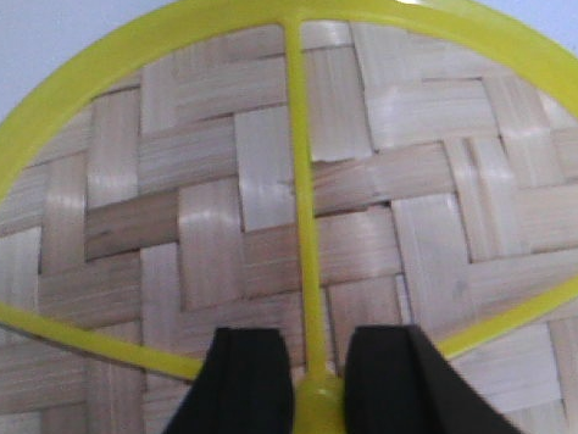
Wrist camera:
The depth of the point at (294, 261) is 13.9 centimeters.
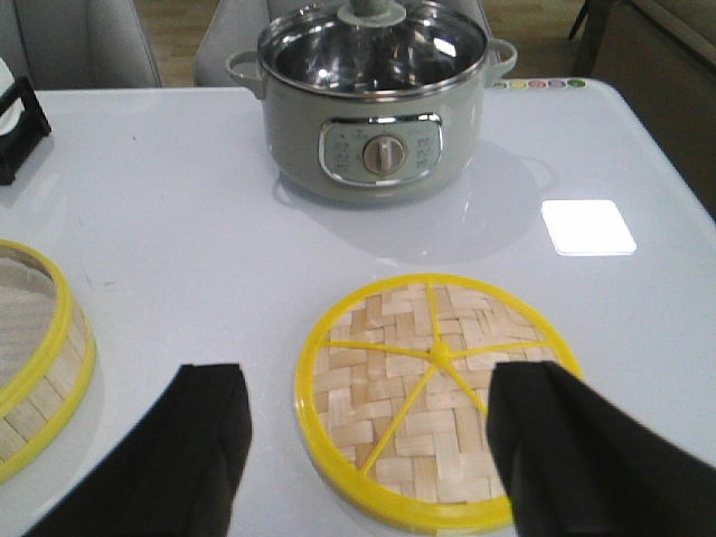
The depth of the point at (709, 113) is 114.2 centimeters.
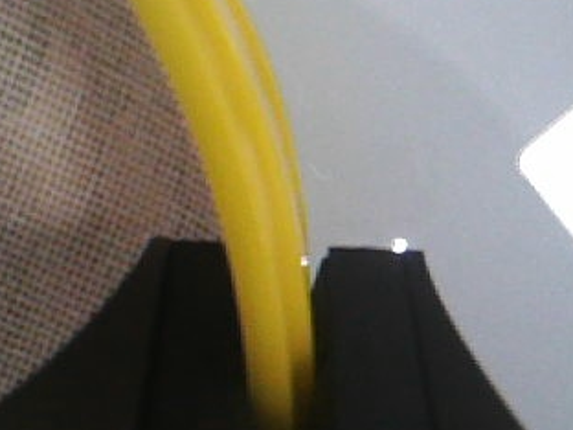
The depth of the point at (138, 125) is 14.4 centimeters.
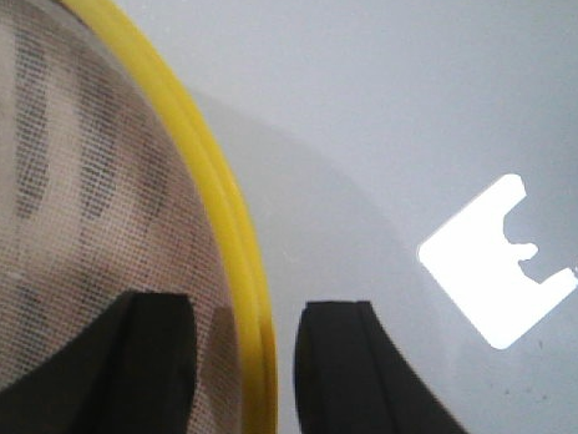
The depth of the point at (540, 206) is 25.0 centimeters.
